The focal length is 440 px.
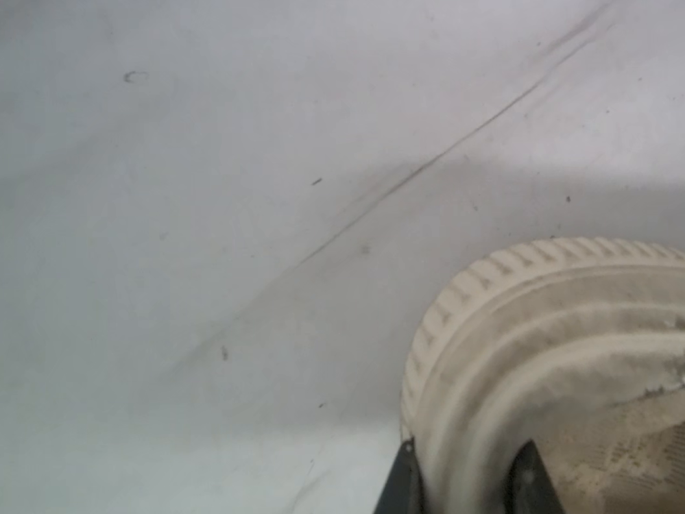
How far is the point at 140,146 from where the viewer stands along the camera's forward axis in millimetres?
135

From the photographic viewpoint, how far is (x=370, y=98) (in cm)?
12.2

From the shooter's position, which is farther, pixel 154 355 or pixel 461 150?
pixel 154 355

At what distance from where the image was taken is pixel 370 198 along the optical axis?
0.12 meters

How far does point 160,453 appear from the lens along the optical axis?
0.458ft

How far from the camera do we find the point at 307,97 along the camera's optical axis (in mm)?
126

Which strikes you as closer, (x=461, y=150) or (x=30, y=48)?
(x=461, y=150)

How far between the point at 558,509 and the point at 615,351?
26mm

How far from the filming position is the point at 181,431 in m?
0.14

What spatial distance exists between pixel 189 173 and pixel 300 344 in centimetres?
5.4

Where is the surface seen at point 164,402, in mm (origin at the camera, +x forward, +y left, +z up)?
(139, 45, -36)

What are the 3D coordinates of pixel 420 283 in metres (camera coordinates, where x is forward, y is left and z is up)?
(0.123, -0.023, -0.007)

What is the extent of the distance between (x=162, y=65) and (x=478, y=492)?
0.13 meters

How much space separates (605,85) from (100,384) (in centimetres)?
16.0

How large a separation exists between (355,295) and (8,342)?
0.302 feet

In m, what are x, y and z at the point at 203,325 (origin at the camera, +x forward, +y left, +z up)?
(0.135, 0.036, -0.017)

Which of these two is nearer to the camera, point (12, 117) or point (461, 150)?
point (461, 150)

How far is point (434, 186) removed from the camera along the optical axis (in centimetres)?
12.0

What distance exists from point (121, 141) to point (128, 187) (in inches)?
0.48

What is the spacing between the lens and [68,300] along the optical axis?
0.14 metres

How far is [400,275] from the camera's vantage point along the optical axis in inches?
4.88
